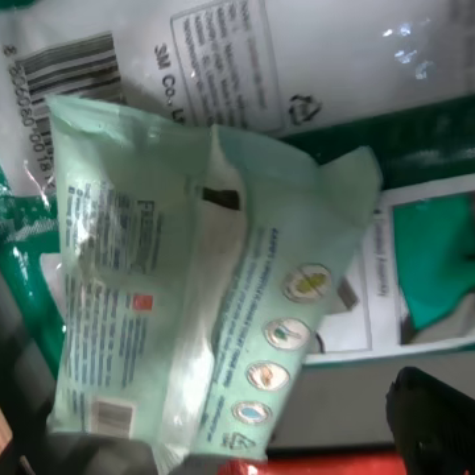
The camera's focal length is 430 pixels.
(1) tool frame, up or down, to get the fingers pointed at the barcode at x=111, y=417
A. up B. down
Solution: B
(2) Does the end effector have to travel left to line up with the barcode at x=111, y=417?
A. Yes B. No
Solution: A
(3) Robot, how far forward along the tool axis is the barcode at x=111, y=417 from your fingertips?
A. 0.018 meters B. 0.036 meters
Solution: B
